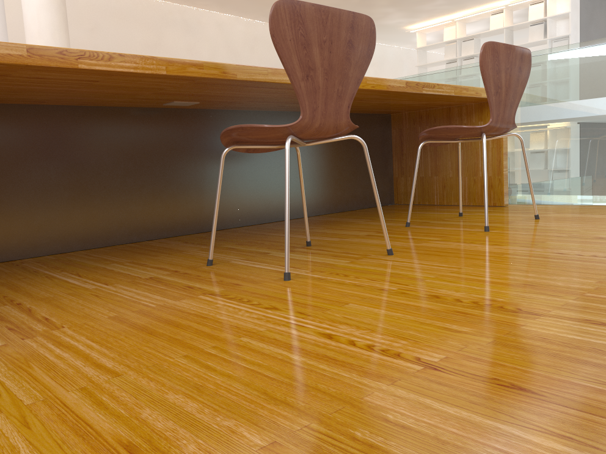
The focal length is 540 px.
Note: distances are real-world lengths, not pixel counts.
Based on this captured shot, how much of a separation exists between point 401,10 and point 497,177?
281 inches

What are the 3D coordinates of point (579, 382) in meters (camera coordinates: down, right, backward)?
(0.19, 0.34, -0.67)

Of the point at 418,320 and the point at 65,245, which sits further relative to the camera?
the point at 65,245

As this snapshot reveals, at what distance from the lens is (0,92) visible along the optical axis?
5.45 feet

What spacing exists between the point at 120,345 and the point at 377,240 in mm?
1174

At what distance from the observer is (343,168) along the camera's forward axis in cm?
307

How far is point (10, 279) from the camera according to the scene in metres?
1.59

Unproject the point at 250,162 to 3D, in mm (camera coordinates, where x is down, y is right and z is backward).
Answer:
(-316, -257, -2631)

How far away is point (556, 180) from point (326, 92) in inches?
71.5

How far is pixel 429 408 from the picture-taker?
62 cm

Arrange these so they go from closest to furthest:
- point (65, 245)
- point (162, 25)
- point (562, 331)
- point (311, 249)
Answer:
1. point (562, 331)
2. point (311, 249)
3. point (65, 245)
4. point (162, 25)

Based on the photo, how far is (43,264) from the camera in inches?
71.9

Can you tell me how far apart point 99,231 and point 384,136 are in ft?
6.00

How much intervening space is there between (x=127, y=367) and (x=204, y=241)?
138 cm

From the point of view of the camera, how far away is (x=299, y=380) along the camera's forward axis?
73 cm

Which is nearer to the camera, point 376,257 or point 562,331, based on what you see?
point 562,331

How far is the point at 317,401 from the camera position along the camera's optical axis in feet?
2.16

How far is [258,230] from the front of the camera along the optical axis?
7.95 feet

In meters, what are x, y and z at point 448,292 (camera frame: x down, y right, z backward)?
(0.14, 0.31, -1.14)

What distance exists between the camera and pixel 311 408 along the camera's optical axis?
2.10ft

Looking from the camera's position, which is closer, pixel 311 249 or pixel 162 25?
pixel 311 249

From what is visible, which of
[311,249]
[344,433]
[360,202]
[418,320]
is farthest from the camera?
[360,202]

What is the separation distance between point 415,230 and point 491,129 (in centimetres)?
48
